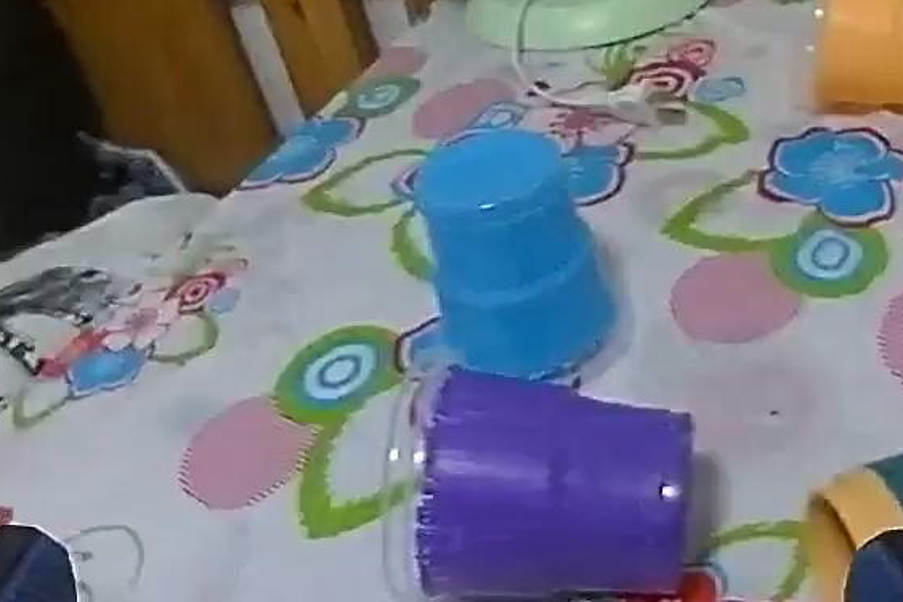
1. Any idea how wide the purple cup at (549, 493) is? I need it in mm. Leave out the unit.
72
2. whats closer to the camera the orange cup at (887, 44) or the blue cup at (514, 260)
blue cup
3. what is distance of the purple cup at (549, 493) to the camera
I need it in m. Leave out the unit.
0.253
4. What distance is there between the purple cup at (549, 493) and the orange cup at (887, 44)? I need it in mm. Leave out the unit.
292
